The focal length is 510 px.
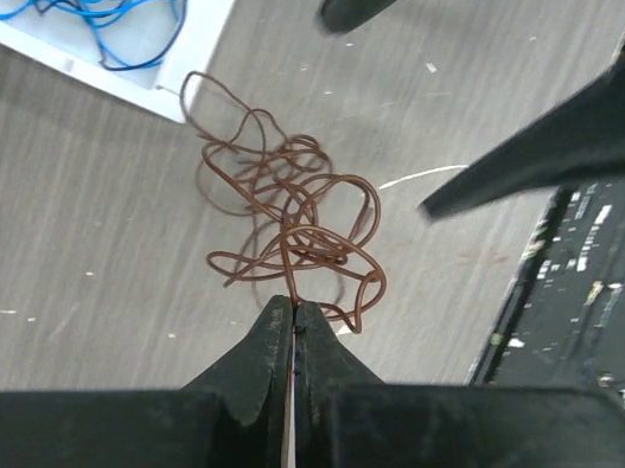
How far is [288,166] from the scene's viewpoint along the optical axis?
35.6 cm

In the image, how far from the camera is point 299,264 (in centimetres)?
36.4

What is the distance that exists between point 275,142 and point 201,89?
0.202 ft

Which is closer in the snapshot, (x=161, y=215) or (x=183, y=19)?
(x=183, y=19)

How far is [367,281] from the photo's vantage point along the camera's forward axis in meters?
0.369

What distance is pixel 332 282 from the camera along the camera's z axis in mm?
368

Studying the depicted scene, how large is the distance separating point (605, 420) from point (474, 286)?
354mm

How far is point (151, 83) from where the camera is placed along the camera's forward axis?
32.8 cm

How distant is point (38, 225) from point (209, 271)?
0.407 ft

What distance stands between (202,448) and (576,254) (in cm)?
39.1

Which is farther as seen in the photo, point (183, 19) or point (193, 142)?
point (193, 142)

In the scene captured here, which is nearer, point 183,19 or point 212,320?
point 183,19

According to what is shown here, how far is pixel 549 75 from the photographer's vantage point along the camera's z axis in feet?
1.166

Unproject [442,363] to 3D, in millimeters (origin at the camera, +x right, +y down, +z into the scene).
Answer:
(96, 96, 379)

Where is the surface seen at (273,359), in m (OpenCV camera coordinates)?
(-0.007, 0.023, 0.093)

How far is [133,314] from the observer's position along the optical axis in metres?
0.365

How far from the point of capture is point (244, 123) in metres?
0.351

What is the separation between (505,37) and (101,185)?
0.966 ft

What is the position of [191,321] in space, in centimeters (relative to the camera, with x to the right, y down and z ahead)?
(-8.8, 6.3, 36.7)

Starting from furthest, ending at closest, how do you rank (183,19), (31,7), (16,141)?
1. (16,141)
2. (31,7)
3. (183,19)

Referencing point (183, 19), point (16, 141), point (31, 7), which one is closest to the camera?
point (183, 19)

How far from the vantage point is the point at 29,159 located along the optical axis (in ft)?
1.141

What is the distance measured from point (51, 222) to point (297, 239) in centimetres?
17.3
